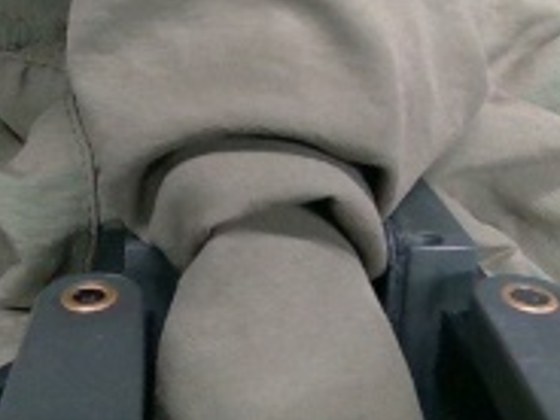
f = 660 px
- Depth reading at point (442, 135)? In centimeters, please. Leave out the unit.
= 9.9
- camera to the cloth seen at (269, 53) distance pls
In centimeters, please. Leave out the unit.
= 8.4
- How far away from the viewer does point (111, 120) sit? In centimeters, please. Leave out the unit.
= 8.2
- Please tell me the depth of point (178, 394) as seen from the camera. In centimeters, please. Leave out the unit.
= 6.5
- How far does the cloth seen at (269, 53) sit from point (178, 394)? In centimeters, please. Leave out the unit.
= 4.3
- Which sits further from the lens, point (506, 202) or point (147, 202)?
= point (506, 202)
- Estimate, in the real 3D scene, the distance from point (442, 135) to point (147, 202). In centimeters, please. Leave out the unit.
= 4.4
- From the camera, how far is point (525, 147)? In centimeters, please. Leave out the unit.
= 10.7
